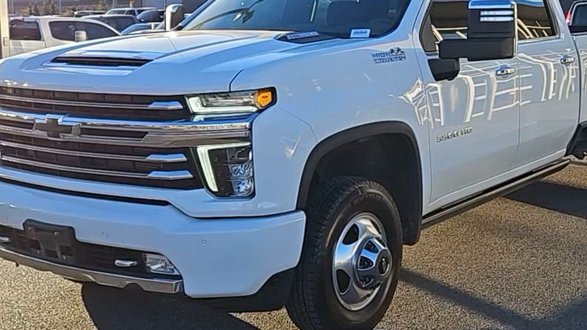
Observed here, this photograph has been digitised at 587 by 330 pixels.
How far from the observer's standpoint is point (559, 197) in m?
7.28

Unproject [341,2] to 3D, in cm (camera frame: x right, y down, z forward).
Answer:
(28, -97, 492)

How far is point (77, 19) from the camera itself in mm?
17855

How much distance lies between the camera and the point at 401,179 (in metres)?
4.55

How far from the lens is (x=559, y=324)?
172 inches

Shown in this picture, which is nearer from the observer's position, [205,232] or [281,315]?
[205,232]

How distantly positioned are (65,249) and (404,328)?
1752mm

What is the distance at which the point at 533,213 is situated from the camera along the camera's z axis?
6.74m

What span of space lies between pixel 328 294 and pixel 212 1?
8.71 feet

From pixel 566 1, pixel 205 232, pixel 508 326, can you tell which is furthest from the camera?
pixel 566 1

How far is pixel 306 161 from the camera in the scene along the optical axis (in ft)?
12.3

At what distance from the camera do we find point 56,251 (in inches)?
154

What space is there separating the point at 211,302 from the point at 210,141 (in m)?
0.72

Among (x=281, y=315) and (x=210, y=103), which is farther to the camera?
(x=281, y=315)

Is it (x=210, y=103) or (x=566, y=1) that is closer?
(x=210, y=103)

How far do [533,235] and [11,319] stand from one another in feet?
11.7

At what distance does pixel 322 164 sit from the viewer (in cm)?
414

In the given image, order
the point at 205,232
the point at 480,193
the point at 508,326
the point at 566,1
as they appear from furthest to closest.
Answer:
the point at 566,1
the point at 480,193
the point at 508,326
the point at 205,232

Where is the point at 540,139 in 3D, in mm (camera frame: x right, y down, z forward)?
(1700, -175, 5612)

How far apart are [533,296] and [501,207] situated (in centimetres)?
219

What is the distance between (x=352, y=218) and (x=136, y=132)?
1.10 meters

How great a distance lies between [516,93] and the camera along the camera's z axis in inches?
205

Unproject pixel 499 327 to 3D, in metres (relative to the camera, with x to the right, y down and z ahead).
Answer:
(1.09, 0.85, 4.37)
